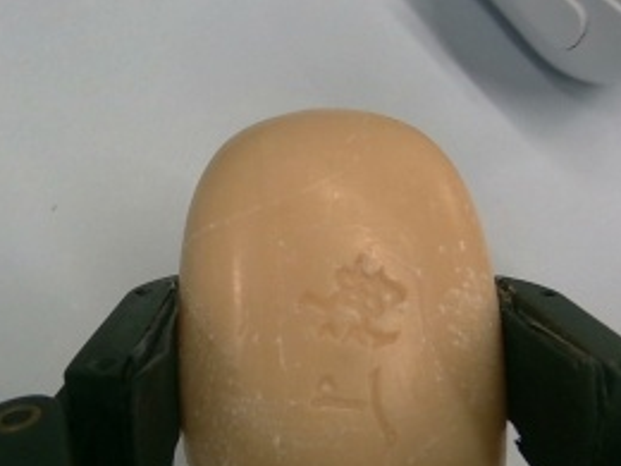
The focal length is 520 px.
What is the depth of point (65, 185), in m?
0.19
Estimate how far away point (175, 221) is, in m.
0.19
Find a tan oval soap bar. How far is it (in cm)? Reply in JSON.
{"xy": [342, 362], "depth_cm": 7.5}
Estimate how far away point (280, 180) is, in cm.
8.4
